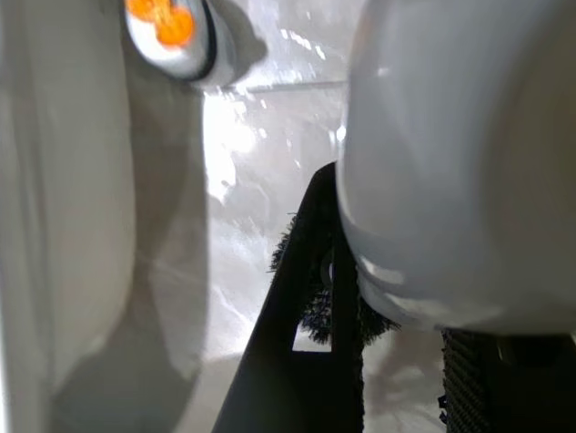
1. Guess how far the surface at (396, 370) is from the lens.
Roughly 29.2 inches.
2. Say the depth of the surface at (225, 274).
Looks like 29.1 inches.
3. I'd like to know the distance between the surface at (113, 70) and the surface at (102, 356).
Approximately 13.9 inches.
